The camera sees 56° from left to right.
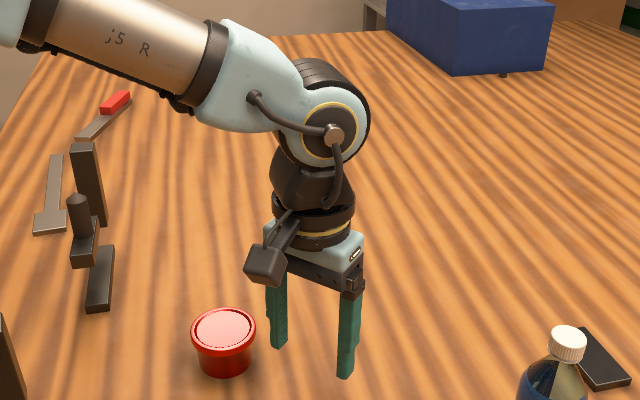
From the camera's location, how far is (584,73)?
1.67 meters

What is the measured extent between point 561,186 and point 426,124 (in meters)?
0.35

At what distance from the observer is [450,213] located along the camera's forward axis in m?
1.00

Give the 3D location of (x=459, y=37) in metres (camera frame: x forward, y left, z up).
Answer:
(1.573, -0.368, 0.428)

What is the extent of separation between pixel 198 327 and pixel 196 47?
39.0cm

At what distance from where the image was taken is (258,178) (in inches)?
43.43

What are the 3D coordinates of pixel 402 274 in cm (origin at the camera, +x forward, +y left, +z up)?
(85.4, -11.8, -10.7)

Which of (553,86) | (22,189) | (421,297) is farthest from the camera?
(553,86)

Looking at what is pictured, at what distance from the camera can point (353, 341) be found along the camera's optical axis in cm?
53.7

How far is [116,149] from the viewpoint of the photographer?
3.950ft

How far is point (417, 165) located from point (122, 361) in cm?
67.1

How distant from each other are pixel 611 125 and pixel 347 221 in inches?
42.74

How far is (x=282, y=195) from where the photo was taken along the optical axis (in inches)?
18.07

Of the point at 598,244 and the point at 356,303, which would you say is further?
the point at 598,244

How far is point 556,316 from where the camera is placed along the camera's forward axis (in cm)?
78.0

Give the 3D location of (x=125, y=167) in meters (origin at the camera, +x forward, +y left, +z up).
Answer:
(1.135, 0.370, 0.062)

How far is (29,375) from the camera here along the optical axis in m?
0.68

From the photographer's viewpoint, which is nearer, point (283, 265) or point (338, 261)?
point (283, 265)

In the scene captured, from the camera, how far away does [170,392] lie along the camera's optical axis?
662mm

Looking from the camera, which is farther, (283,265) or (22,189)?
(22,189)

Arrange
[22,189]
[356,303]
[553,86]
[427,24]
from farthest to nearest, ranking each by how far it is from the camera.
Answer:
[427,24] > [553,86] > [22,189] > [356,303]

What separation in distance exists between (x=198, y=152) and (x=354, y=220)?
392mm

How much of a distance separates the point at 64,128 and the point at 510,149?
0.95m
